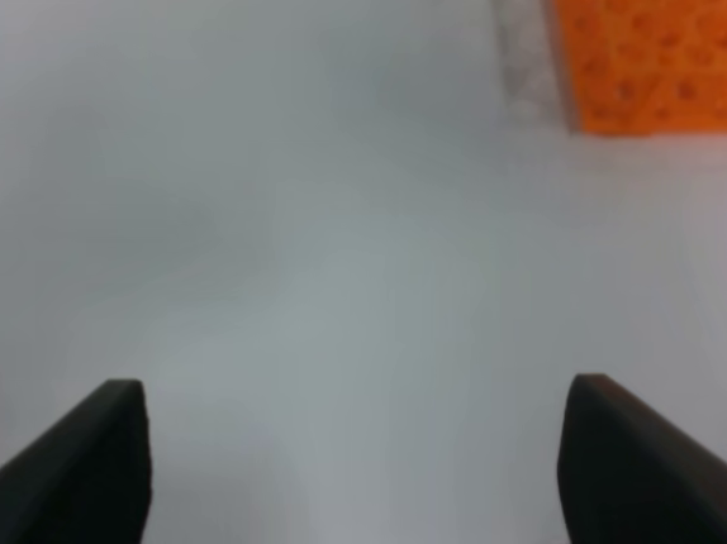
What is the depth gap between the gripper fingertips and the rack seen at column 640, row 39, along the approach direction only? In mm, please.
334
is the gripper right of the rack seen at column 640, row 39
No
